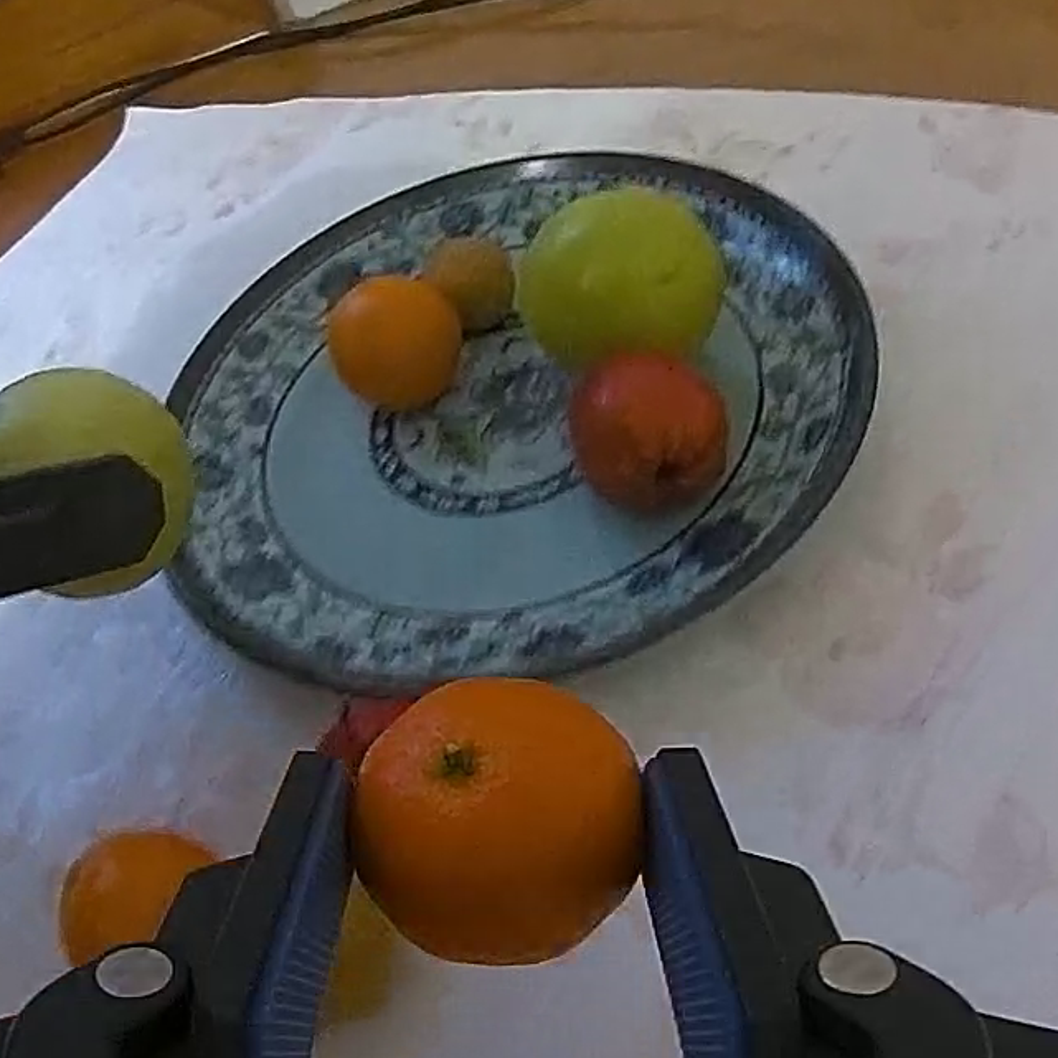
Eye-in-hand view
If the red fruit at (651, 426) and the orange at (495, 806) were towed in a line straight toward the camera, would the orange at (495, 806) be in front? yes
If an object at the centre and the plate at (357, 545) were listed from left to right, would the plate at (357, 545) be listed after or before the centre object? before
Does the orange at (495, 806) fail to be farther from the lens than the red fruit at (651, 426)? yes
